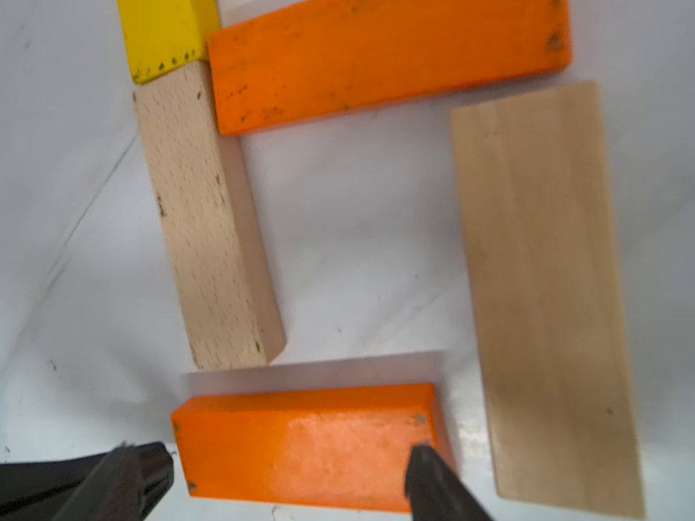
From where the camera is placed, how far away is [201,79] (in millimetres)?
125

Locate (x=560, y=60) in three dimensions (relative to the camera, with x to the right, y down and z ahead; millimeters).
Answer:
(43, -39, 101)

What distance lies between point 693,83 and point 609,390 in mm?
63

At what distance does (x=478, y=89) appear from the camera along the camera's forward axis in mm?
119

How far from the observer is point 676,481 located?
125mm

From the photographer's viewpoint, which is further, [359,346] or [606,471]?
[359,346]

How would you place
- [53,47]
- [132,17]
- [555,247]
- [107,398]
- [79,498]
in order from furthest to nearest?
[107,398] > [53,47] > [132,17] > [555,247] > [79,498]

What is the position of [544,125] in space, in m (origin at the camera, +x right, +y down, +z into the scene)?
(0.041, -0.027, 0.103)

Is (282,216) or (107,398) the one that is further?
(107,398)

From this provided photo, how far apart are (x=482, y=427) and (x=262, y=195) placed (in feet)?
0.29

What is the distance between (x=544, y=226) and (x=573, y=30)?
0.04 meters

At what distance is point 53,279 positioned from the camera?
17.9cm

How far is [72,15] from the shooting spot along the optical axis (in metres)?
0.15

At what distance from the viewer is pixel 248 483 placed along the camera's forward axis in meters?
0.15

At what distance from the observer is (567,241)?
10.7 cm

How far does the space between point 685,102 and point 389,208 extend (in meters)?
0.07

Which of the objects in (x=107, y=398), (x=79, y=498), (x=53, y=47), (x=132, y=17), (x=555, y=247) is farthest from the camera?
(x=107, y=398)

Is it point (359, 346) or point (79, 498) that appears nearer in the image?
point (79, 498)

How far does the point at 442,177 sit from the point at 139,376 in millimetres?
134

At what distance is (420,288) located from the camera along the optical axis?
0.13m

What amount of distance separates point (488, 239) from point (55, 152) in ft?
0.54

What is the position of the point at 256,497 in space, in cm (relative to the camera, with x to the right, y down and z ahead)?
(-3.0, 6.9, 14.8)

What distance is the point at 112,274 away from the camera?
16.8 cm
